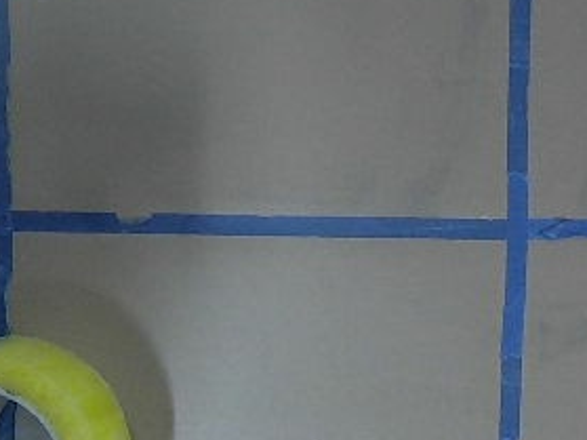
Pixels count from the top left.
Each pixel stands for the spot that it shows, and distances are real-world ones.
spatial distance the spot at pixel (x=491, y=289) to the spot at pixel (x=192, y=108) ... 16.4 centimeters
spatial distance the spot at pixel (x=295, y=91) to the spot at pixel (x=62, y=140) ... 11.2 centimeters
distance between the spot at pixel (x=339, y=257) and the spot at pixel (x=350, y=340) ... 4.0 centimeters
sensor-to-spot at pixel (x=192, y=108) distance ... 47.3 centimeters
